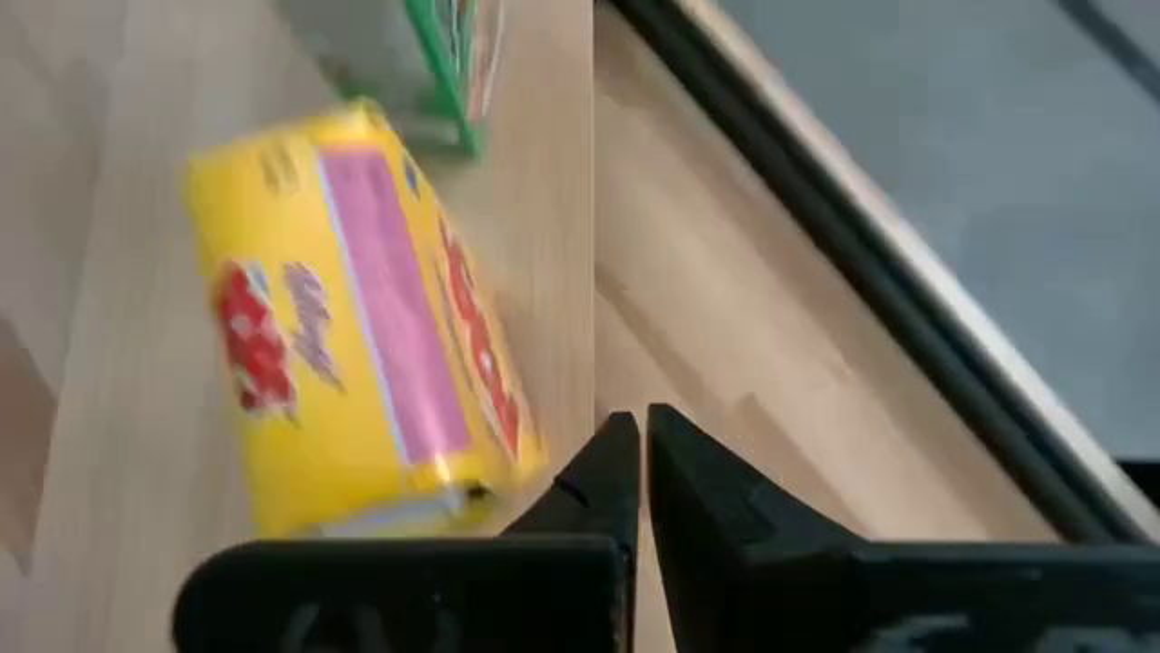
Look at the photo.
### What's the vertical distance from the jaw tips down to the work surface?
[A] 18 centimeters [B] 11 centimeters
B

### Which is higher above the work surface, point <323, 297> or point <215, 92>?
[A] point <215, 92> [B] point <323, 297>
B

